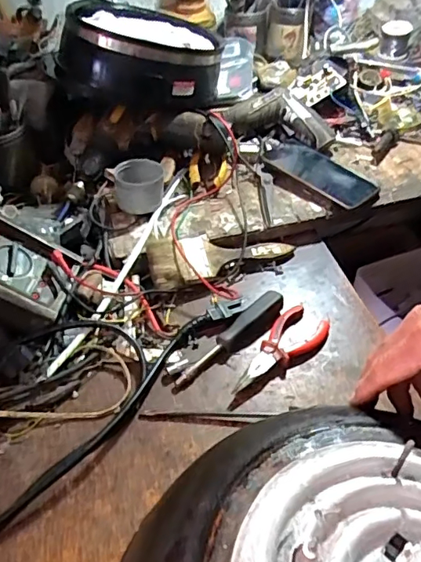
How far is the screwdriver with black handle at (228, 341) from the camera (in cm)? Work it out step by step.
Opposite edges: (175, 392), (278, 292)
True span across the view ~ 16.0 cm
Span in the image = sqrt((278 - 175)**2 + (392 - 292)**2) = 144 px
Focal length ~ 520 px
Depth = focal length * true span / span in the image = 520 * 16.0 / 144 = 57.8 cm
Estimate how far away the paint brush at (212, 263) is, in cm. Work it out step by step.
Opposite edges: (147, 260), (293, 254)
True span across the view ~ 18.7 cm
Span in the image = sqrt((293 - 147)**2 + (260 - 254)**2) = 146 px
Depth = focal length * true span / span in the image = 520 * 18.7 / 146 = 66.6 cm
